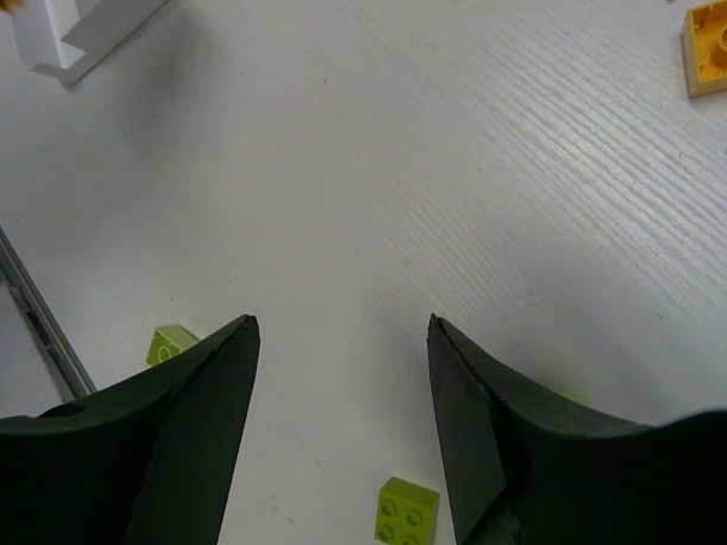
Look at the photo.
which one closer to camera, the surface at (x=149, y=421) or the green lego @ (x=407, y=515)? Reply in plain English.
Between the surface at (x=149, y=421) and the green lego @ (x=407, y=515), the lens is nearest to the surface at (x=149, y=421).

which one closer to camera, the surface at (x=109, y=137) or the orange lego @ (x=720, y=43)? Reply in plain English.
Between the surface at (x=109, y=137) and the orange lego @ (x=720, y=43), the lens is nearest to the orange lego @ (x=720, y=43).

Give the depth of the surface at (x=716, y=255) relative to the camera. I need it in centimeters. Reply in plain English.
The surface at (x=716, y=255) has a depth from the camera of 21.1 centimeters.

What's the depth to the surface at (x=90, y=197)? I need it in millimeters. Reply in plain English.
Seen from the camera, the surface at (x=90, y=197) lies at a depth of 417 millimeters.

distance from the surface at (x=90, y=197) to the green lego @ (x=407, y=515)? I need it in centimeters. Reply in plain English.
Between the surface at (x=90, y=197) and the green lego @ (x=407, y=515), the distance is 37.1 centimeters.

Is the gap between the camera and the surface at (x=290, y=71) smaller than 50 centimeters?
Yes

